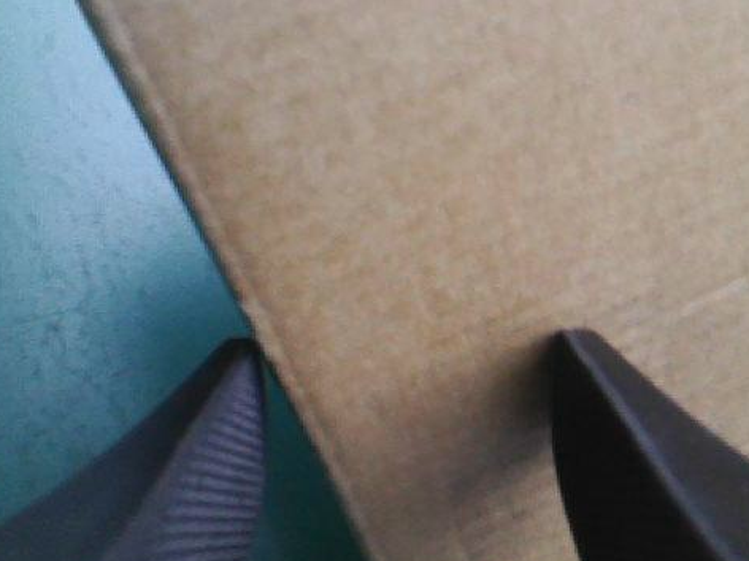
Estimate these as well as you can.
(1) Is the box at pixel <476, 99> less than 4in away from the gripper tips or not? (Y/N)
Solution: Y
